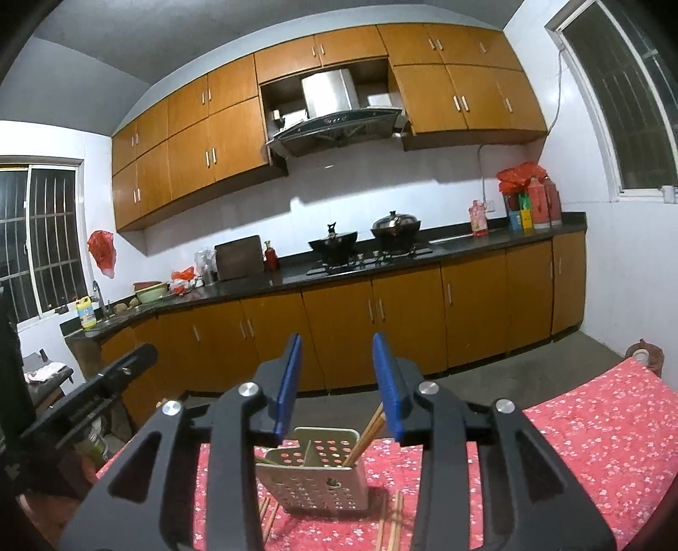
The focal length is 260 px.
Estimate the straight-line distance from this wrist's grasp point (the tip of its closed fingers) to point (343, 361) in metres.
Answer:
1.41

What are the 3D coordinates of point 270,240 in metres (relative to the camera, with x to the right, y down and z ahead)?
(-0.522, -0.278, 1.947)

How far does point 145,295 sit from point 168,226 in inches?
26.60

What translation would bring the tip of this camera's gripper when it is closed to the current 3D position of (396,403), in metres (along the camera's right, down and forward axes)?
(0.017, 0.003, -0.056)

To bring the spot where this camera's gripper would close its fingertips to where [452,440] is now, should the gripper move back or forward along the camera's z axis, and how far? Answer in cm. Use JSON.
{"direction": "back", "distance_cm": 7.3}

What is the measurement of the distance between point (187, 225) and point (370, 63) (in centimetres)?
197.2

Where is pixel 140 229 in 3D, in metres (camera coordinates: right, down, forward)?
(-1.953, -0.461, 1.997)

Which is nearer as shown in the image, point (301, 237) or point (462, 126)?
point (462, 126)

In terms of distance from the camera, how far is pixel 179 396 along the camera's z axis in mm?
1564

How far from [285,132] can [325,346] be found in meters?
1.28

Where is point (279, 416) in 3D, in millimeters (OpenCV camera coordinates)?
(-18, 43, 71)

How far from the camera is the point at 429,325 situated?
4.500ft

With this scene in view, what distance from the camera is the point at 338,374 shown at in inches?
58.53

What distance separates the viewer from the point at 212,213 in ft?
6.44

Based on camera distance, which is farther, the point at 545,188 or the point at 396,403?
the point at 545,188

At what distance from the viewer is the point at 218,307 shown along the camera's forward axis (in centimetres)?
146.9

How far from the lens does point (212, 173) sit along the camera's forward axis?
4.987 feet

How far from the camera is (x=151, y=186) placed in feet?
5.20

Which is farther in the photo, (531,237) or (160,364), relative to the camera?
(160,364)

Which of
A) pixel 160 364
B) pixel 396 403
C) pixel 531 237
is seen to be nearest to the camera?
pixel 396 403

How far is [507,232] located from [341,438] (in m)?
1.75

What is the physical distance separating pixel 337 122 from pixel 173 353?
1.92 meters

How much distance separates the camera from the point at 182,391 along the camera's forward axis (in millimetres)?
1625

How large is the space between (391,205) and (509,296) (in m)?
1.02

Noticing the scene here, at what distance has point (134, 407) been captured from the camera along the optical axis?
1.13 m

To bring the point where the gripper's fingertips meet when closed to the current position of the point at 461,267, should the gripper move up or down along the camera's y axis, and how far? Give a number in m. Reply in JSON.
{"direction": "up", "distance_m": 0.087}

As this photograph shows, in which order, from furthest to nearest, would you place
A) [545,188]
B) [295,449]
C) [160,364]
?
[160,364]
[545,188]
[295,449]
